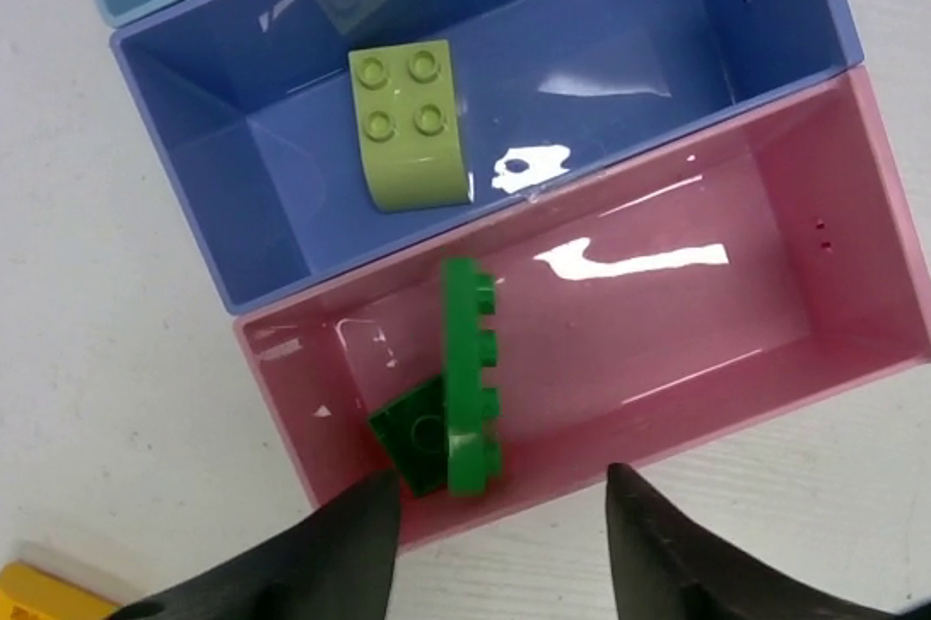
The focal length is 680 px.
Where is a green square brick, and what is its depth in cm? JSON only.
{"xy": [404, 84], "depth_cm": 20.8}
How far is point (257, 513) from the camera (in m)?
0.257
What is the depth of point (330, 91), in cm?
22.9
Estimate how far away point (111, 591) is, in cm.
26.3
